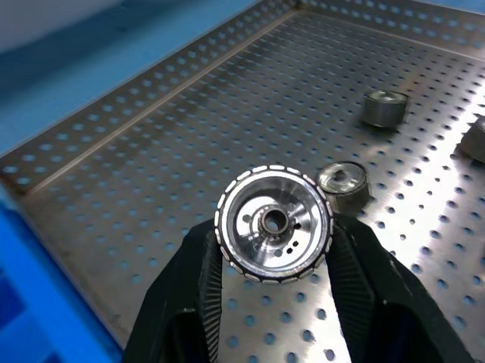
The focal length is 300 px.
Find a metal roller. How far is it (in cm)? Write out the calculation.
Pixel: (273, 221)
Edges: (215, 224), (333, 224)
Size in pixels = 333 - 215 = 118 px
Real size: about 3.6 cm
Distance from the camera = focal length * real size / size in pixels = 300 * 3.6 / 118 = 9.2 cm
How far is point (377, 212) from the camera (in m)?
0.225
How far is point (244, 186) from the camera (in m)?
0.097
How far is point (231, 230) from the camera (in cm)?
9.5
